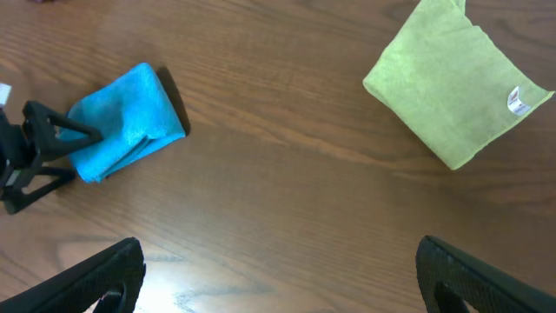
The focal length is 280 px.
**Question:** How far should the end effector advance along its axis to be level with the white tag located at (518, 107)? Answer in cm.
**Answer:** 29.9

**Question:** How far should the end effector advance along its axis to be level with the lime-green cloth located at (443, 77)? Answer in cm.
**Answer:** 32.7

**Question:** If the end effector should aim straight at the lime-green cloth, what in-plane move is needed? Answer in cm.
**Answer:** 23.1 right, 0.8 up

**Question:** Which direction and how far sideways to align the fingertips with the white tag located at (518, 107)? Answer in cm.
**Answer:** 32.4 right

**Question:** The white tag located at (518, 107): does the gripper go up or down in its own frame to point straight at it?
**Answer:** down

